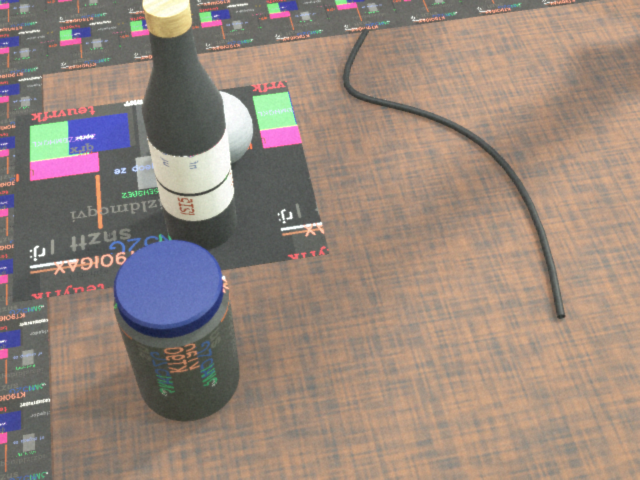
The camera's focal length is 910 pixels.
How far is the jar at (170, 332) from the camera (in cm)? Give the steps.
Physical size ~ 7.2 cm
Edges: (126, 347), (231, 313)
Size in pixels = sqrt((231 - 126)**2 + (347 - 313)**2) = 110 px
Depth = focal length * physical size / size in pixels = 910 * 7.2 / 110 = 59.6 cm
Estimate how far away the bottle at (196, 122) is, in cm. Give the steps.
Physical size ~ 5.8 cm
Edges: (145, 128), (224, 119)
Size in pixels = sqrt((224 - 145)**2 + (128 - 119)**2) = 80 px
Depth = focal length * physical size / size in pixels = 910 * 5.8 / 80 = 66.0 cm
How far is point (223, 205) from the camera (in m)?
0.73
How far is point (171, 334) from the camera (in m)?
0.57
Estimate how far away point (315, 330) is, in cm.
71.4
